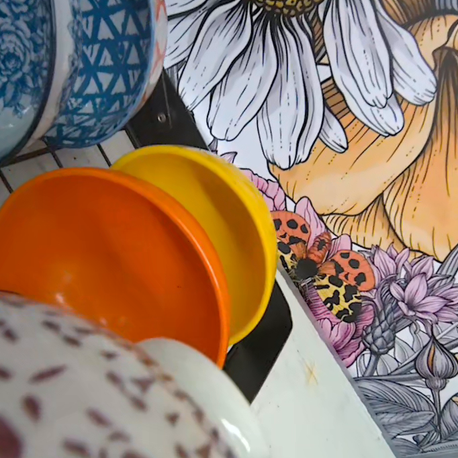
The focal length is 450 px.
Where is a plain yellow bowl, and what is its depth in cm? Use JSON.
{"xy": [193, 174], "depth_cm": 23.3}
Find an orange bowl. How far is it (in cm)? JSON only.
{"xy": [94, 244], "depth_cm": 21.0}
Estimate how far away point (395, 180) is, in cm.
42.0
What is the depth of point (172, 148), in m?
0.225
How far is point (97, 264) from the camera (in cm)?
21.5
